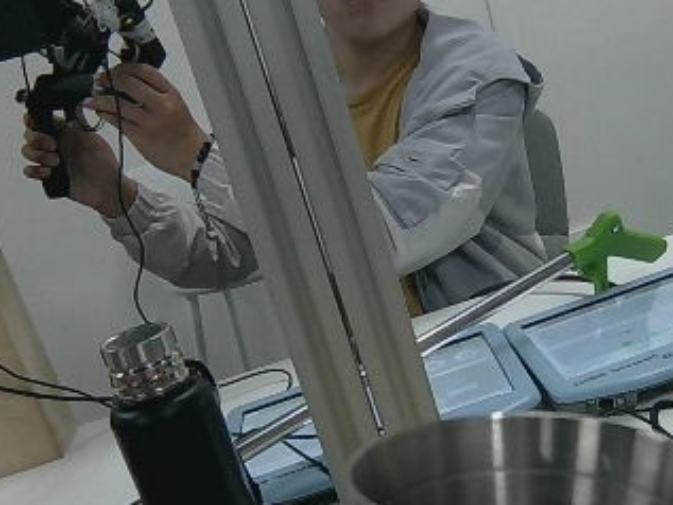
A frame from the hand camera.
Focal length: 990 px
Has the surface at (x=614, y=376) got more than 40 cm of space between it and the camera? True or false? True
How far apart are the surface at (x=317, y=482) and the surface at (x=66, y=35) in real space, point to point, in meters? Somewhere around 0.553 m.
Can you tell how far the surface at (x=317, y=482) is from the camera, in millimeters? It's 822 mm away.
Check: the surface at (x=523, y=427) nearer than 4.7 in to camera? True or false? False
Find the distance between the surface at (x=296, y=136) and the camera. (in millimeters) I'd say 465 mm.
